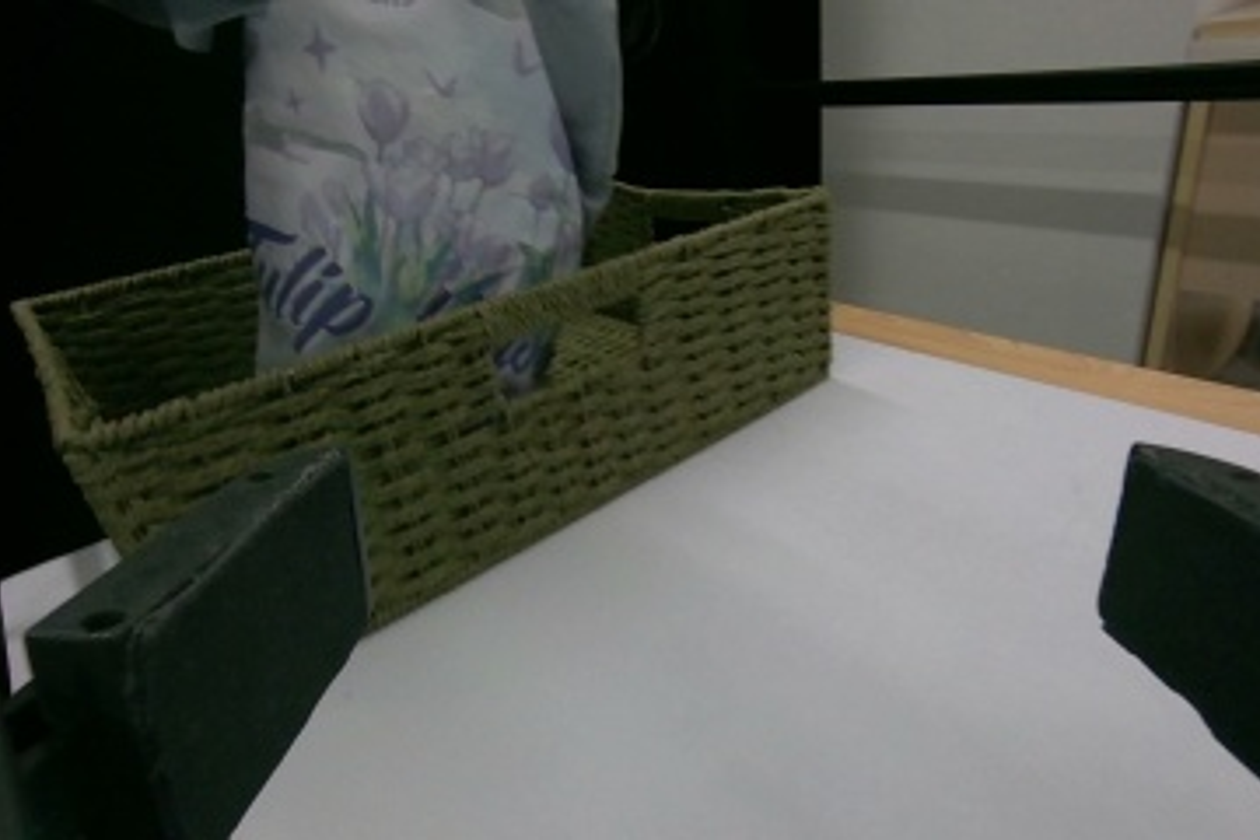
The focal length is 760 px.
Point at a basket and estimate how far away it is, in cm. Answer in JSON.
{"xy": [687, 320], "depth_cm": 39.4}
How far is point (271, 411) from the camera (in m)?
0.271
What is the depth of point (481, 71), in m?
0.328
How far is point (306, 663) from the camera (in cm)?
7.9
